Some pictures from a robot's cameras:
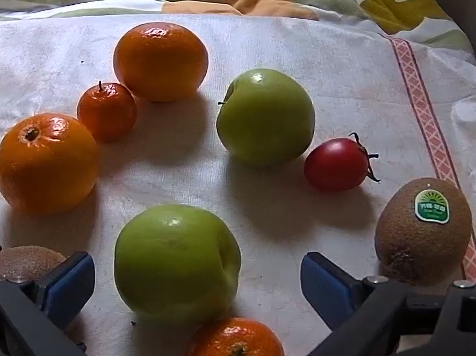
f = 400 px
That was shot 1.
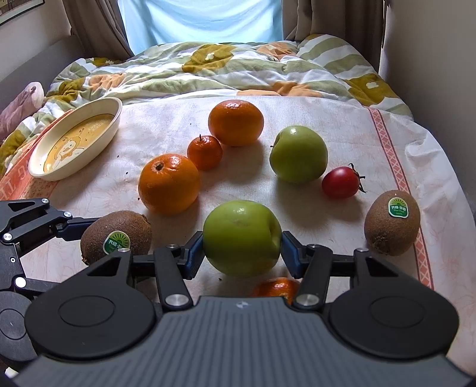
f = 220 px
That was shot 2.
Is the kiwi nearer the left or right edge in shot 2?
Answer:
right
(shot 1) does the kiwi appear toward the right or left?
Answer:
right
